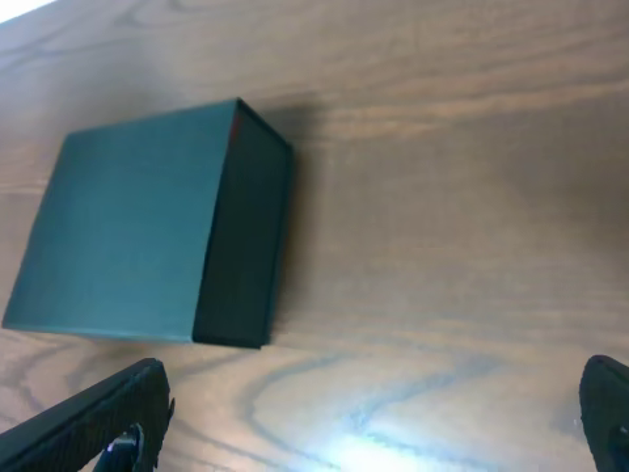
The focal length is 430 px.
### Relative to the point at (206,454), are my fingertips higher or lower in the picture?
Higher.

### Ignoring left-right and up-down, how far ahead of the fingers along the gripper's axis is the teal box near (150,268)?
18.7 centimeters.

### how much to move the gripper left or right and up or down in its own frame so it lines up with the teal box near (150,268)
15.4 centimeters left, 7.4 centimeters down.

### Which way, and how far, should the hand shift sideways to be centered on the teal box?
15.4 centimeters left.

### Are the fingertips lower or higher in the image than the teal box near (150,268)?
Lower.

